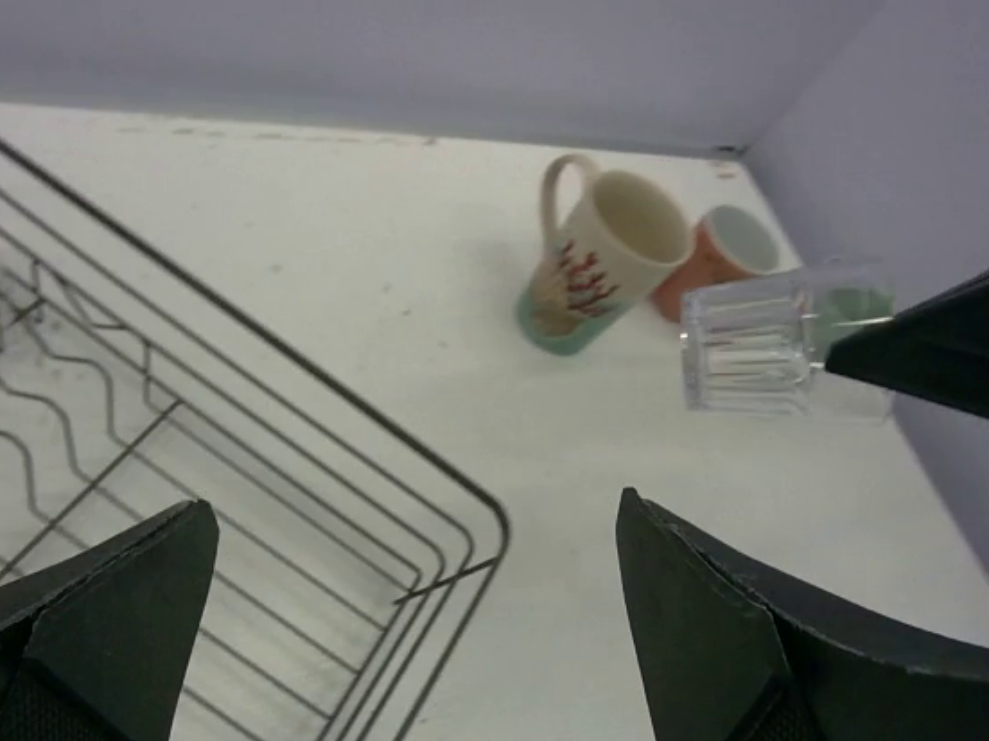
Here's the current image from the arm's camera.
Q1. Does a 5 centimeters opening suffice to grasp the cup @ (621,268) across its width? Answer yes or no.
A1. No

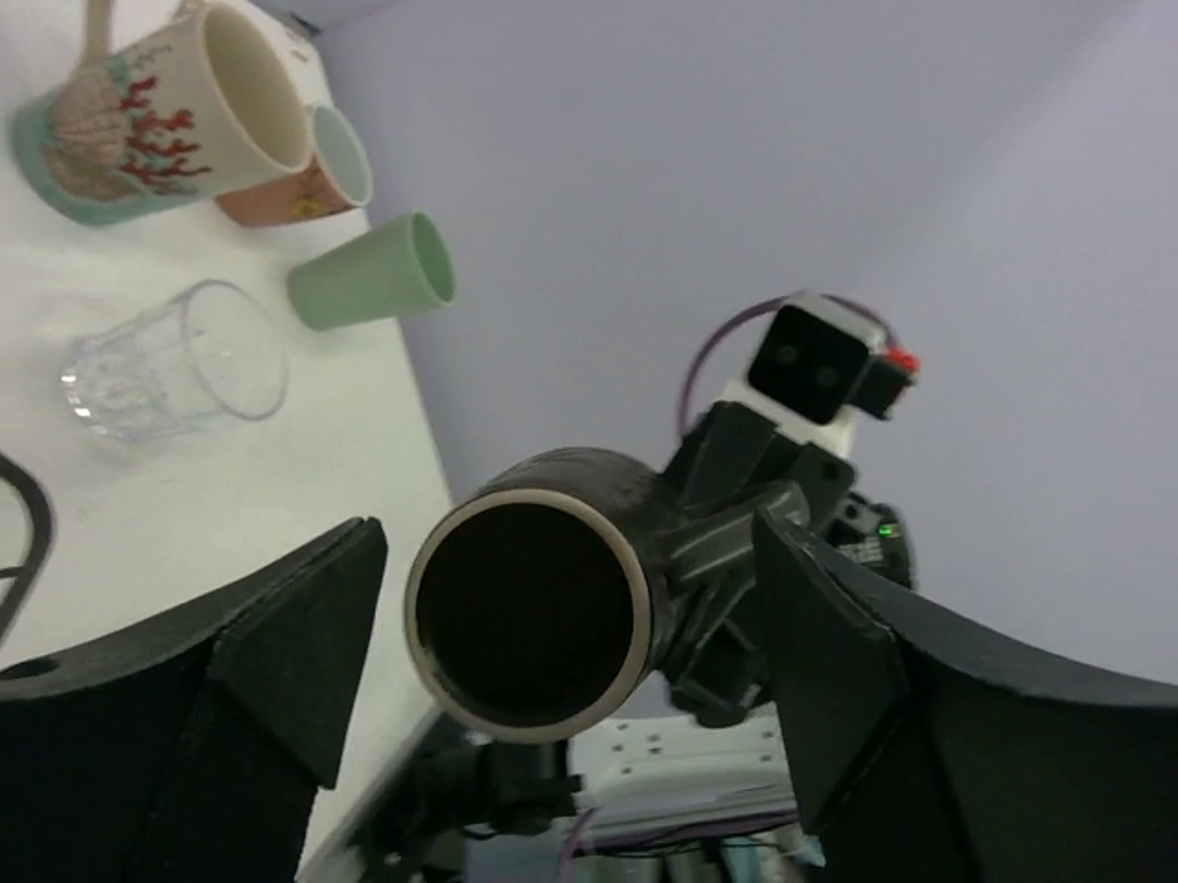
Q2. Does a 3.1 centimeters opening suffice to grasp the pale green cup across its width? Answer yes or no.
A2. No

